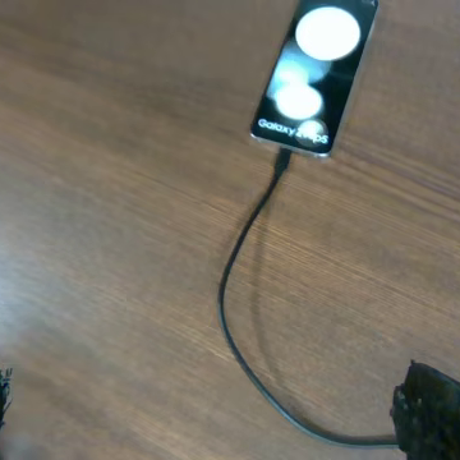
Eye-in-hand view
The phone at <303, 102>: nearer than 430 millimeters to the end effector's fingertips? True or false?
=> true
